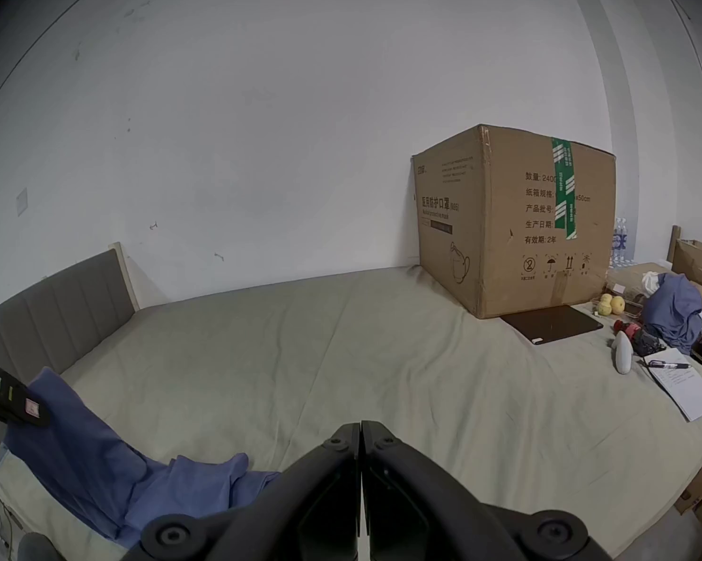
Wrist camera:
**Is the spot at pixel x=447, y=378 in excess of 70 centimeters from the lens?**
no

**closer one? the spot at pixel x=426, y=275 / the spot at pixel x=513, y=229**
spot at pixel x=513, y=229

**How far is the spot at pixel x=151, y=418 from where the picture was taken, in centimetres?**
40.5

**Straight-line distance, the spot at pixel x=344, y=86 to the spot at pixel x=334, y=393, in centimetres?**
117.6

